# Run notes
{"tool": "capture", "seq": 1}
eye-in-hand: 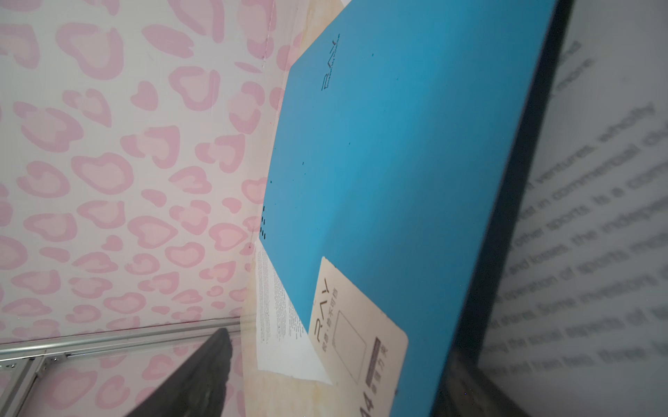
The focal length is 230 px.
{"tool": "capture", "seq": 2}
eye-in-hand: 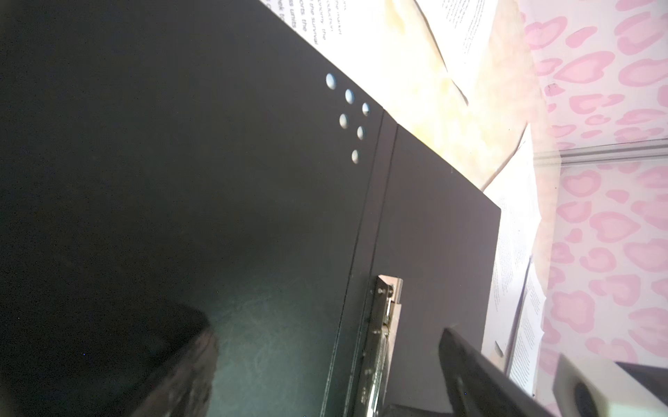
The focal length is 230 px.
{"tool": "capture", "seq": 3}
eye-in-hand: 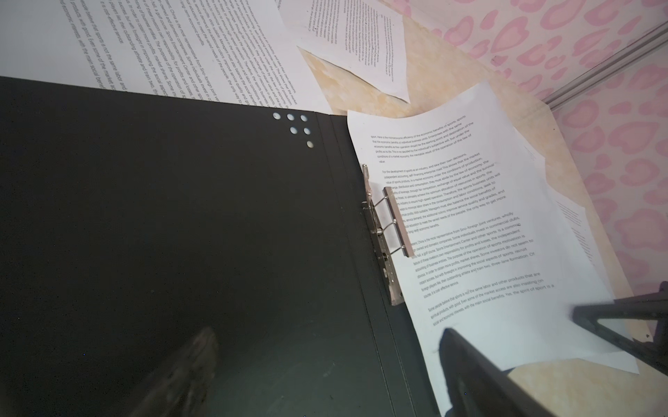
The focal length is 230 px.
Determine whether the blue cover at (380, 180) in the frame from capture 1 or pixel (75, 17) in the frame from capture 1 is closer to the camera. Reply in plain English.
Between the blue cover at (380, 180) in the frame from capture 1 and pixel (75, 17) in the frame from capture 1, the one that comes first in depth is the blue cover at (380, 180) in the frame from capture 1.

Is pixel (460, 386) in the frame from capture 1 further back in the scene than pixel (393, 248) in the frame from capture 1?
no

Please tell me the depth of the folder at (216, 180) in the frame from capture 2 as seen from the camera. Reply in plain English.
Relative to the camera, the folder at (216, 180) in the frame from capture 2 sits at a depth of 9.7 centimeters.

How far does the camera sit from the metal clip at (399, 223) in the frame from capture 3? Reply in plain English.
The z-distance from the camera to the metal clip at (399, 223) in the frame from capture 3 is 21.7 centimeters.

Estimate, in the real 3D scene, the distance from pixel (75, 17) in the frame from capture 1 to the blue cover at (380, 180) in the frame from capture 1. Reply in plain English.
The segment joining pixel (75, 17) in the frame from capture 1 and the blue cover at (380, 180) in the frame from capture 1 has a length of 38.9 centimeters.

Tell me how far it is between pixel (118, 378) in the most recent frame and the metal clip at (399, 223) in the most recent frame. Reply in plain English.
Measured point to point, pixel (118, 378) in the most recent frame and the metal clip at (399, 223) in the most recent frame are 21.6 centimeters apart.

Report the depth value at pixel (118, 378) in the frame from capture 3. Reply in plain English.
Pixel (118, 378) in the frame from capture 3 appears at a camera distance of 12.8 centimeters.

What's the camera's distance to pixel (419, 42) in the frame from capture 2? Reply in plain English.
The distance between the camera and pixel (419, 42) in the frame from capture 2 comes out to 18.9 centimeters.

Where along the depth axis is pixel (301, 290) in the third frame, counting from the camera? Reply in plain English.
Pixel (301, 290) in the third frame is at a depth of 18.8 centimeters.

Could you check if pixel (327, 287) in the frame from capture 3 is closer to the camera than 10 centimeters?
no

